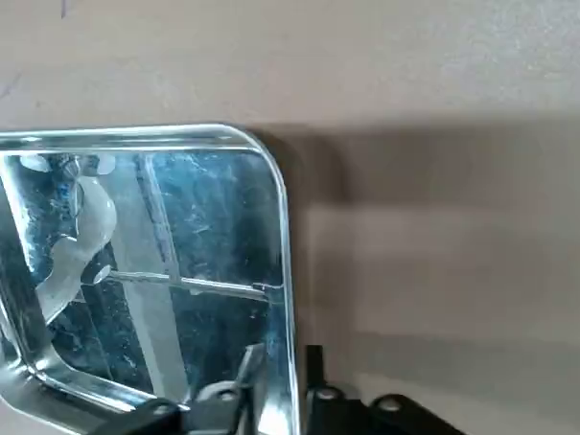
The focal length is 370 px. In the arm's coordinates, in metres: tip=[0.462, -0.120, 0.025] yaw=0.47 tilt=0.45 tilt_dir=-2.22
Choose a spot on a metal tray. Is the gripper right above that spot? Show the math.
Metal tray: at (146, 241)
Spot straight below the gripper: (308, 334)
Gap right in the picture ≈ -0.091 m
Gap up in the picture ≈ 0.036 m
Picture right, in the arm's axes = (cos(yaw), sin(yaw)) = (cos(0.47), sin(0.47)) = (0.892, 0.453)
Picture up, in the arm's axes = (-sin(yaw), cos(yaw)) = (-0.453, 0.892)
Move = gap right × picture right + gap up × picture up = -0.091 × (0.892, 0.453) + 0.036 × (-0.453, 0.892) = (-0.097, -0.009) m
Target = tip + move = (0.462, -0.120) + (-0.097, -0.009) = (0.365, -0.129) m
Distance to move = √((-0.097)² + (-0.009)²) = 0.097 m
Lined up (within 0.02 m)? 0.097 ≥ 0.02, so no
